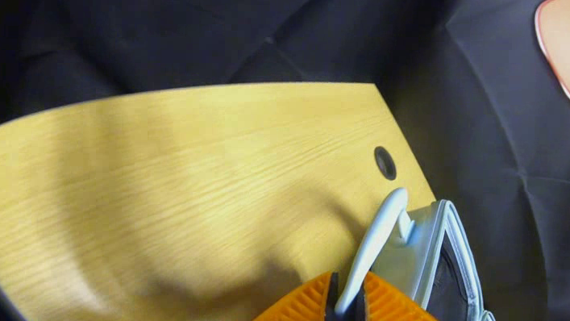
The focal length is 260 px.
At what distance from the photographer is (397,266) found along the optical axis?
0.15 metres

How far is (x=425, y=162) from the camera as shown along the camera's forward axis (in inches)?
15.45

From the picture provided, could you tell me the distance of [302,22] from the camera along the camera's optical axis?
0.43m

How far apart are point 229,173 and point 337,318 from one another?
112mm

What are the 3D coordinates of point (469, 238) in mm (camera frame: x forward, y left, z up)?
(370, -340, -174)

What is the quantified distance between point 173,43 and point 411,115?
49.3cm

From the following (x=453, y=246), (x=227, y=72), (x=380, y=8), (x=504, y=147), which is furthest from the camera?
(x=227, y=72)

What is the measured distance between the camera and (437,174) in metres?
0.38

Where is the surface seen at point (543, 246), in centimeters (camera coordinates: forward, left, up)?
(26.5, -46.8, -19.3)

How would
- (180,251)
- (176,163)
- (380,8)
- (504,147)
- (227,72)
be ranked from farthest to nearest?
(227,72)
(380,8)
(504,147)
(176,163)
(180,251)

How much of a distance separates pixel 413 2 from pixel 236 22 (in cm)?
32.0

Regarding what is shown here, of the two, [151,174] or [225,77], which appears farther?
[225,77]

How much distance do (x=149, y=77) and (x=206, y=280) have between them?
555 mm

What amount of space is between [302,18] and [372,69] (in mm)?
184

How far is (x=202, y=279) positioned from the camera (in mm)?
118

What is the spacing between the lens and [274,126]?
204 mm

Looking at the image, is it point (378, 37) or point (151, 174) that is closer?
point (151, 174)

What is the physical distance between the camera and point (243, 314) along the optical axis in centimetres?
12.0

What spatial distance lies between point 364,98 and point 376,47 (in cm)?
12.9

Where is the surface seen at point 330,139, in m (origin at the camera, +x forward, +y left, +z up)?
(0.251, -0.045, 0.024)

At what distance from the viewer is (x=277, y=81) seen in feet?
1.75

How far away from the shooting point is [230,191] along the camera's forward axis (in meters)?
0.15

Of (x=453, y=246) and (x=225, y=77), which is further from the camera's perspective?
(x=225, y=77)
